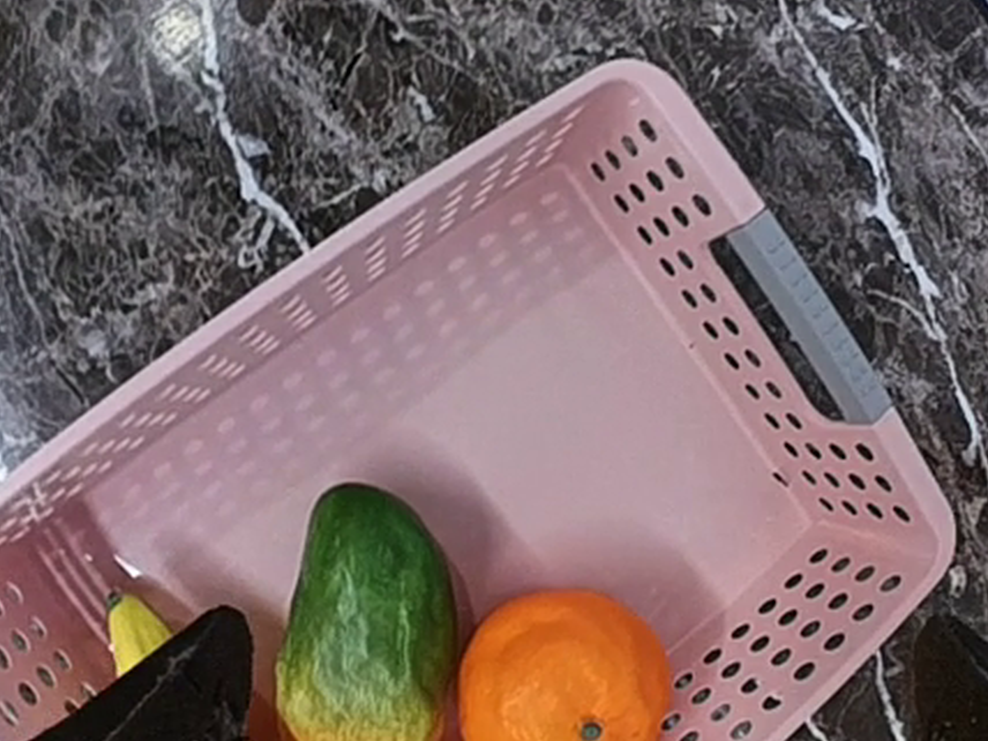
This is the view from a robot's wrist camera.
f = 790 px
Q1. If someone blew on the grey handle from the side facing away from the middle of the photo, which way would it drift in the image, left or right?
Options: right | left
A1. left

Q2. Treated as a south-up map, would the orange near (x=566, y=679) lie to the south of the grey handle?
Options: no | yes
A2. no

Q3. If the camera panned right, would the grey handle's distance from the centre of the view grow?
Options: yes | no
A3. no

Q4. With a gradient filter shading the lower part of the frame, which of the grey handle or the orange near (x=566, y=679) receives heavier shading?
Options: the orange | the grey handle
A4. the orange

